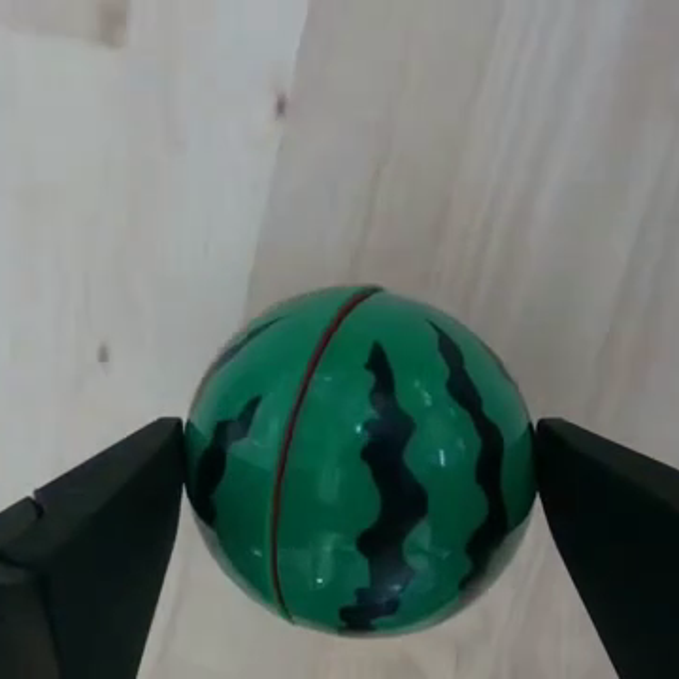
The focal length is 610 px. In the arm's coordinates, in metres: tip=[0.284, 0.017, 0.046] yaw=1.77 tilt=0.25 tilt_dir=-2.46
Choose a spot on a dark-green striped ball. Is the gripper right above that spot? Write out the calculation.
Dark-green striped ball: pixel (361, 459)
Going straight down, the gripper lands at: (368, 451)
Error right in the picture ≈ -0.001 m
Error up in the picture ≈ 0.005 m
Picture right, in the arm's axes = (cos(yaw), sin(yaw)) = (cos(1.77), sin(1.77)) = (-0.198, 0.980)
Picture up, in the arm's axes = (-sin(yaw), cos(yaw)) = (-0.980, -0.198)
Move = error right * picture right + error up * picture up = -0.001 * (-0.198, 0.980) + 0.005 * (-0.980, -0.198) = (-0.005, -0.002) m
Goal = tip + move = (0.284, 0.017) + (-0.005, -0.002) = (0.279, 0.015) m
Length of the move = sqrt((-0.005)^2 + (-0.002)^2) = 0.005 m
Lined up (within 0.02 m)? 0.005 < 0.02, so yes
